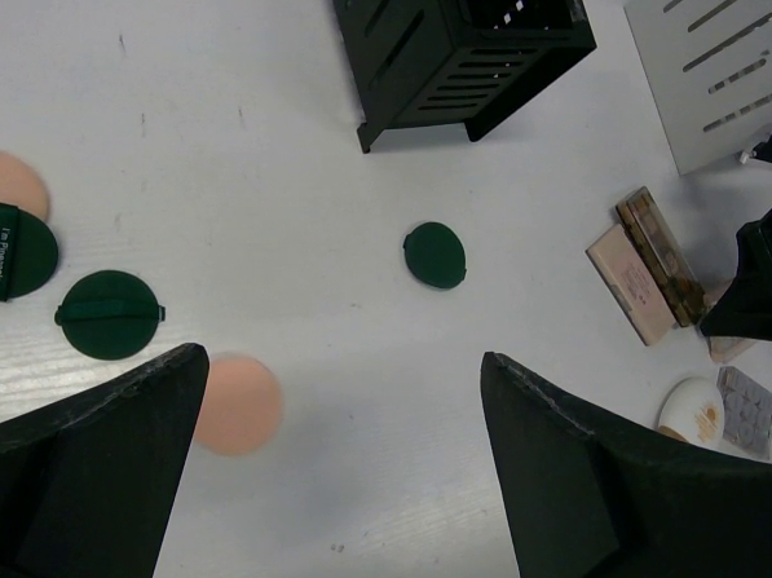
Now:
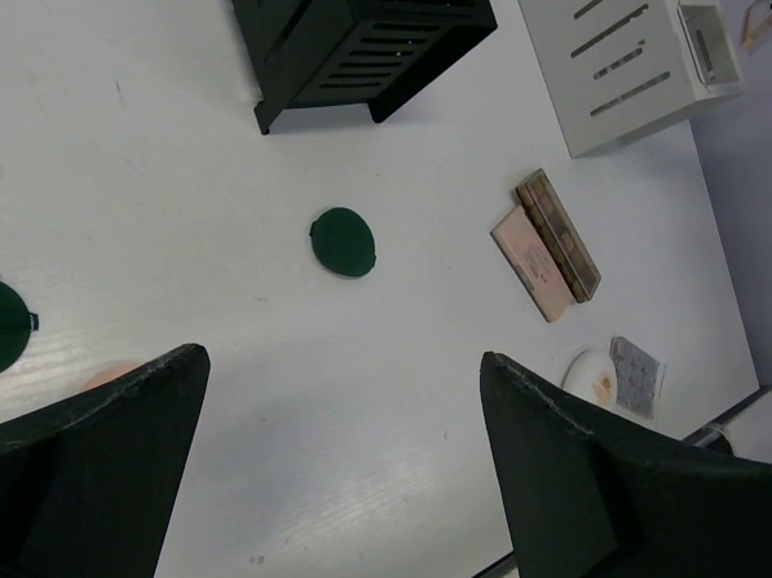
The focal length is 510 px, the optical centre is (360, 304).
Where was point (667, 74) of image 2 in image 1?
out of view
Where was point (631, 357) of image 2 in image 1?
[743, 389]
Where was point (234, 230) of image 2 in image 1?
[334, 241]
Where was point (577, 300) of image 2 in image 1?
[680, 324]
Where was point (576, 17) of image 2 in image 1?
[689, 30]
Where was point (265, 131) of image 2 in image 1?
[366, 150]
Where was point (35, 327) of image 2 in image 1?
[162, 318]
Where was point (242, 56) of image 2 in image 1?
[349, 82]
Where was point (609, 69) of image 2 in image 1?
[727, 82]
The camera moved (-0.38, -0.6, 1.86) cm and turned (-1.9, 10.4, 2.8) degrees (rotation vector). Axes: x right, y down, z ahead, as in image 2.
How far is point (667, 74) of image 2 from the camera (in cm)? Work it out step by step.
In image 1: out of view, so can't triangulate
Estimated depth ≈ 44.0 cm
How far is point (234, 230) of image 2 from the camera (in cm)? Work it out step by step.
In image 1: (334, 241)
Lens distortion: small
Corrected for the turn = (334, 241) rotated by (1.9, -10.4, -2.8) degrees = (235, 225)
Parallax in y = 225 - 230 = -5 px, too small to triangulate
Estimated depth ≈ 33.2 cm
